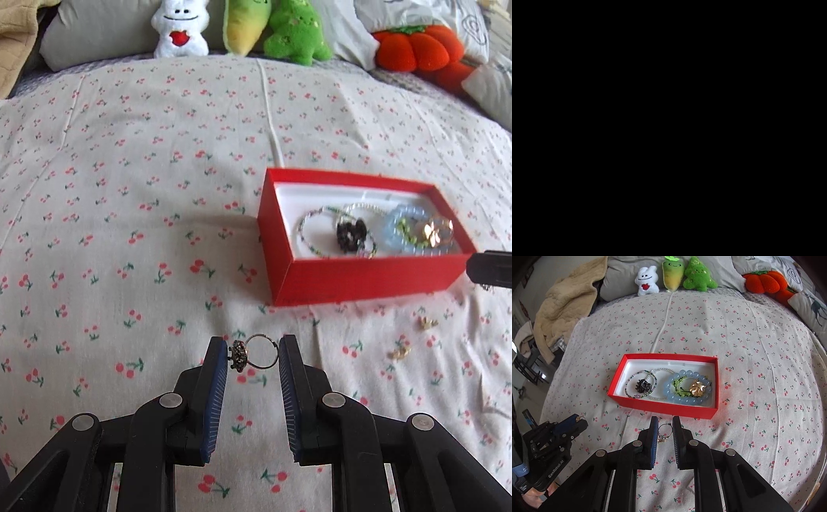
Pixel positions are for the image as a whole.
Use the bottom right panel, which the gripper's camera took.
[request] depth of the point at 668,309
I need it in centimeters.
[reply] Roughly 34.7 cm from the viewpoint.
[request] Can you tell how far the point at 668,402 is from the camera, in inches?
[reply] About 7.4 in from the camera.
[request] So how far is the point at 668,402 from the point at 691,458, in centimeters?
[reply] Best guess: 12.5 cm.
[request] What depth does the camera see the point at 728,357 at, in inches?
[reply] Close to 9.5 in.
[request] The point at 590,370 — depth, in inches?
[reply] 12.4 in, roughly.
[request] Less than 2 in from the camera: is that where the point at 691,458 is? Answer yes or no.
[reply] no
